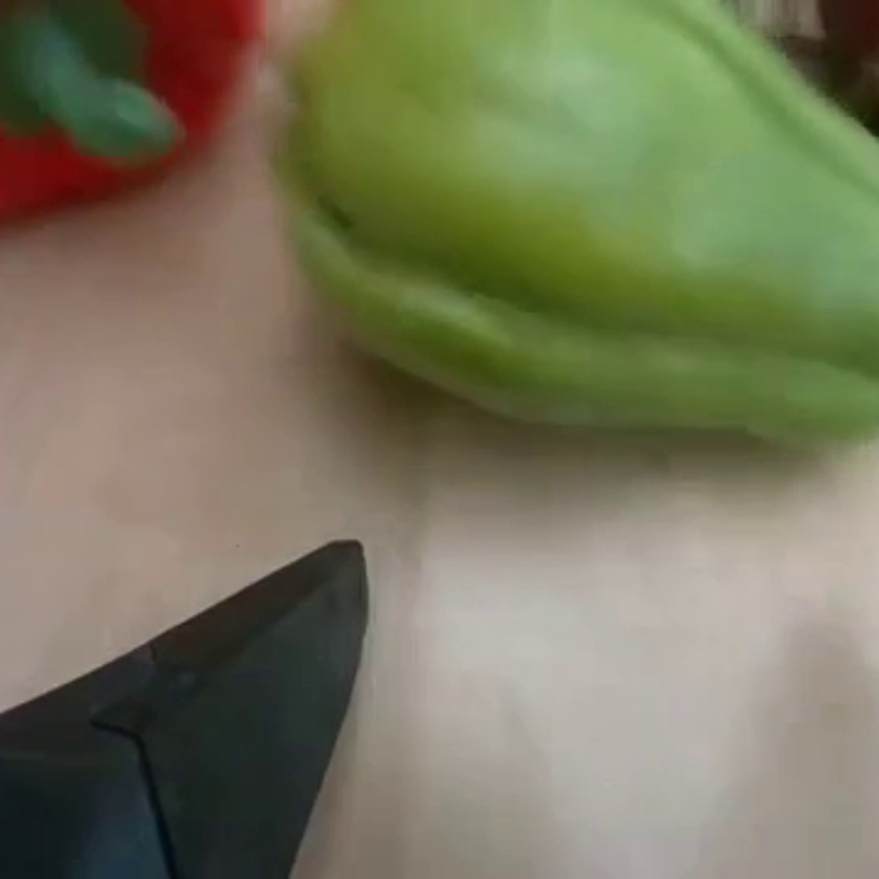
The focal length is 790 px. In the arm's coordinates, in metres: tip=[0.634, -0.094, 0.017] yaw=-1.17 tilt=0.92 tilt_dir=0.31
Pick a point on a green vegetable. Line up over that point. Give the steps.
Green vegetable: at (618, 240)
Spot straight below the gripper: (616, 606)
Gap right in the image ≈ -0.008 m
Gap up in the image ≈ 0.027 m
Image right, in the arm's axes = (cos(yaw), sin(yaw)) = (cos(-1.17), sin(-1.17)) = (0.390, -0.921)
Image up, in the arm's axes = (-sin(yaw), cos(yaw)) = (0.921, 0.390)
Move = gap right · image right + gap up · image up = -0.008 · (0.390, -0.921) + 0.027 · (0.921, 0.390) = (0.022, 0.018) m
Goal = tip + move = (0.634, -0.094) + (0.022, 0.018) = (0.656, -0.076) m
Distance to move = √(0.022² + 0.018²) = 0.028 m
Lined up to begin with (within 0.02 m)? 0.028 ≥ 0.02, so no
